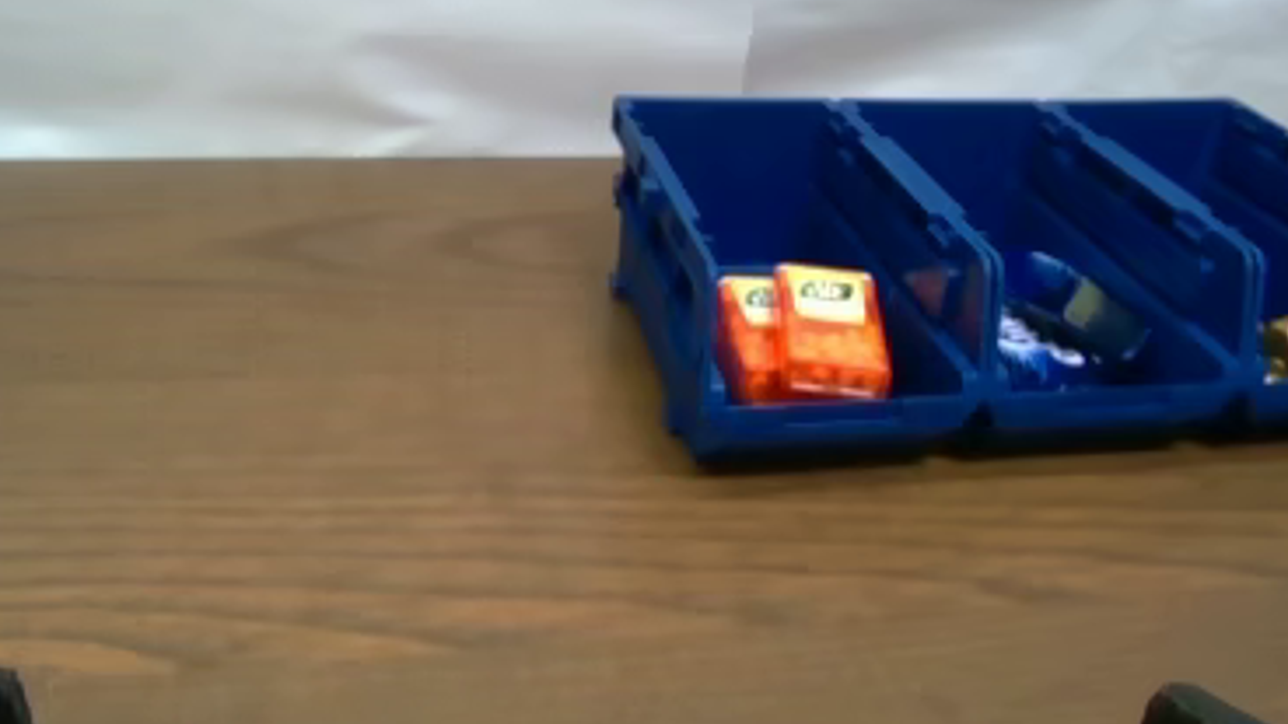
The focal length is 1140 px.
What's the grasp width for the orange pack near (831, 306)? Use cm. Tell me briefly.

To fit around the orange pack near (831, 306), the fingers should spread 3.7 centimetres.

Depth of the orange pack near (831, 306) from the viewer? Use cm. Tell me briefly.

Along the camera's viewing axis, the orange pack near (831, 306) is 40.3 centimetres out.

